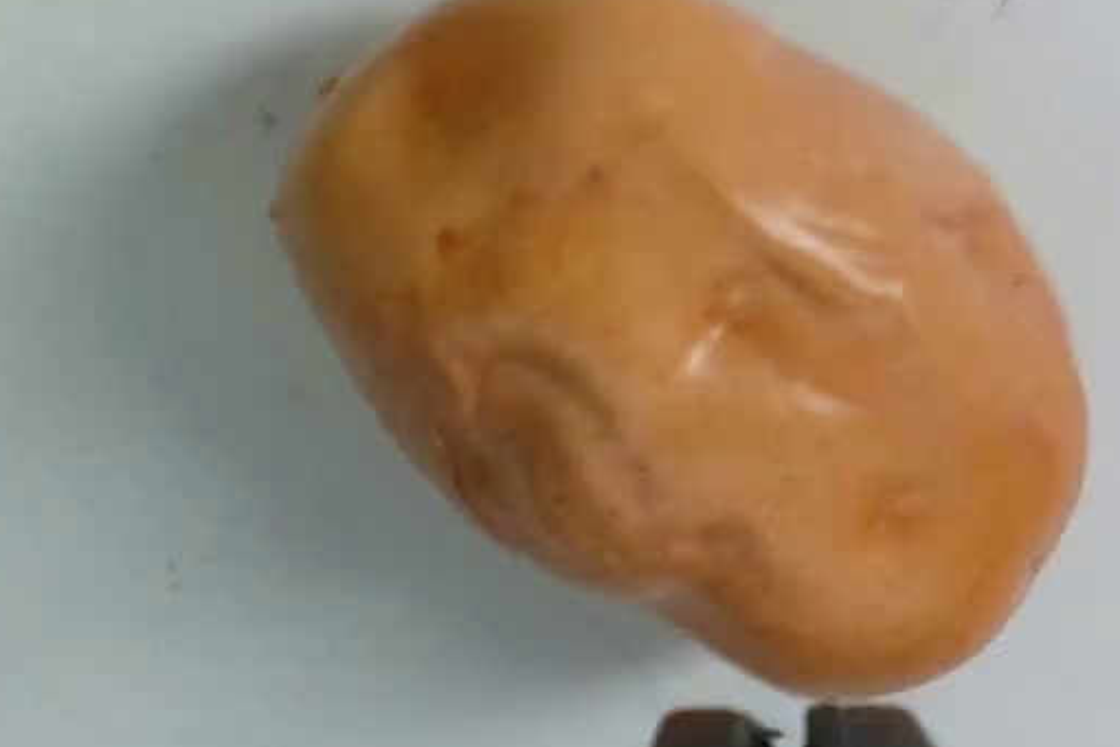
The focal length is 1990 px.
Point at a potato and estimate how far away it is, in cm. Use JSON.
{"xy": [679, 291], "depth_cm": 20.7}
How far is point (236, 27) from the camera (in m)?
0.25
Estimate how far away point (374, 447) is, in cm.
26.1
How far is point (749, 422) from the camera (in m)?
0.20
